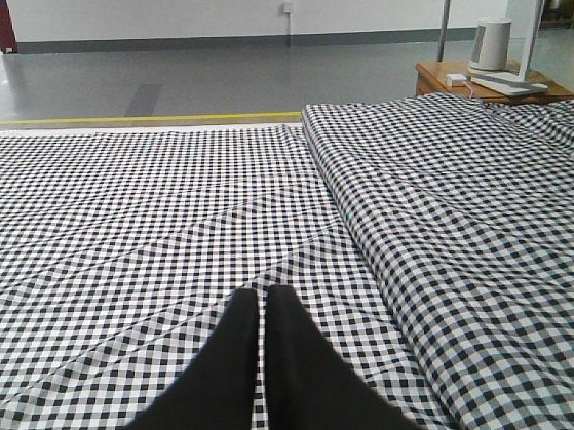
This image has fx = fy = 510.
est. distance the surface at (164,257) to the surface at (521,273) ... 57.8 cm
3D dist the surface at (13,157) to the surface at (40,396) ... 86.7 cm
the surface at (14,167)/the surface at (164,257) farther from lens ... the surface at (14,167)
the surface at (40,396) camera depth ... 64.5 cm
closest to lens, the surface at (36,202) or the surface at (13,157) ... the surface at (36,202)
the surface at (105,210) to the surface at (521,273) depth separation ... 32.6 cm
